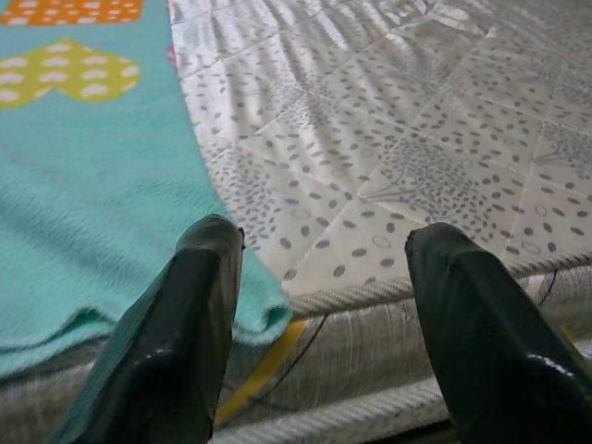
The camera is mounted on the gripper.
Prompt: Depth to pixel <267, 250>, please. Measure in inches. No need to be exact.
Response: Close to 8in.

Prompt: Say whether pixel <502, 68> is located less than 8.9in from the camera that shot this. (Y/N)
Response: N

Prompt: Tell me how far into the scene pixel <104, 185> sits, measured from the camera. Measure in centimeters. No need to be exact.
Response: It's roughly 23cm from the lens.

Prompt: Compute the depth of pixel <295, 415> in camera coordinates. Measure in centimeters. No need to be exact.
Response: 21cm or so.

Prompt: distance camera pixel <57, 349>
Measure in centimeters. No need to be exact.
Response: 15cm.

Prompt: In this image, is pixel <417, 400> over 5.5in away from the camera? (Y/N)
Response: Y

